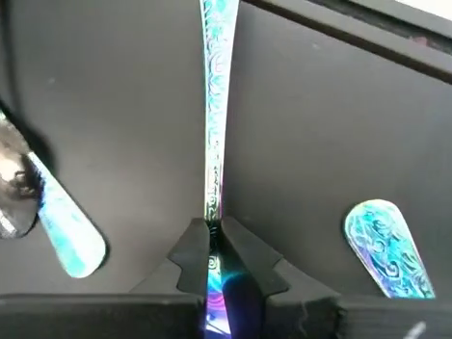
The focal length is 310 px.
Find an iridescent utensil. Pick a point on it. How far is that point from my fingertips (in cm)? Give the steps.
Where the fingertips would meet: at (210, 230), depth ≈ 11.0 cm
Iridescent utensil: at (379, 237), depth ≈ 12.5 cm
Forward = object depth − fingertip depth = 12.5 − 11.0 = 1.5 cm
Right of the fingertips ≈ 7.0 cm
Down from the fingertips ≈ 0.6 cm
Total distance = √(forward² + right² + down²) = √(1.5² + 7.0² + 0.6²) = 7.2 cm
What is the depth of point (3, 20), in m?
0.168
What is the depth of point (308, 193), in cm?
13.2
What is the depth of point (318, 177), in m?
0.132
